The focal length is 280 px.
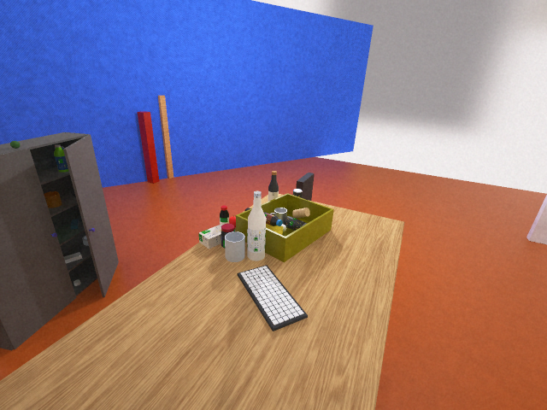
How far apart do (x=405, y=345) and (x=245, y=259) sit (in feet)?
4.160

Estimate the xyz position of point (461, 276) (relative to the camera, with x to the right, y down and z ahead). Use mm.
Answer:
(1614, 614, 2435)

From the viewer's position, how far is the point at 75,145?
1719 millimetres

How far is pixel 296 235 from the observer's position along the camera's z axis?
1.221 m

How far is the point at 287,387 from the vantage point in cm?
72.3

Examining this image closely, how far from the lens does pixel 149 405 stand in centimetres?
67.1

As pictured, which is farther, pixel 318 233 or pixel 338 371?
pixel 318 233

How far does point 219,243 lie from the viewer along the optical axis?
51.82 inches

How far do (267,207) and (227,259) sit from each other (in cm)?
39.3

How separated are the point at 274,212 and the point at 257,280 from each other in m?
0.491

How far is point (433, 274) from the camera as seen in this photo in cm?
244.0

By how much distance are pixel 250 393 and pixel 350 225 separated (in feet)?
3.402

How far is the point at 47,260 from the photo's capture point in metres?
1.761

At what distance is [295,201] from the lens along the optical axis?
158.2 centimetres

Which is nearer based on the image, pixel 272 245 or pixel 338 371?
pixel 338 371

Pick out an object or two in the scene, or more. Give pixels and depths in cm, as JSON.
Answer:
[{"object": "bottle", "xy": [256, 230], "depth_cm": 115.1}, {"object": "keyboard", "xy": [272, 297], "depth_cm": 99.1}, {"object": "box", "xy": [211, 237], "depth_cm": 127.8}, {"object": "mug", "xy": [234, 248], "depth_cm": 116.9}]

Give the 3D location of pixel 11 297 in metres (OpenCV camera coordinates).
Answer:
(-1.458, 0.516, 1.575)

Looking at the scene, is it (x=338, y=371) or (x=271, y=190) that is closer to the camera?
(x=338, y=371)
